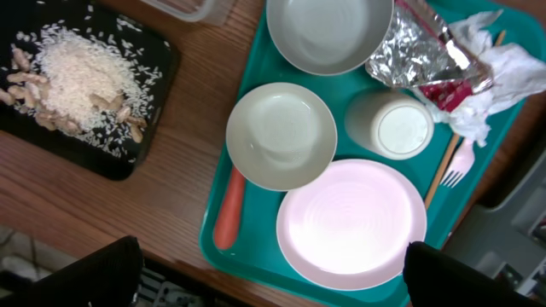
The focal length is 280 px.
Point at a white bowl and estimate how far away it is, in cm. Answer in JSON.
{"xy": [281, 133], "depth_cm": 33.7}
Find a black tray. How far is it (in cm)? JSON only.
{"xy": [26, 15], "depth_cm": 32.9}
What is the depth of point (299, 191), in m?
0.354
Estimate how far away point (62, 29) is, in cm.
33.0
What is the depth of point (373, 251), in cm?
37.4
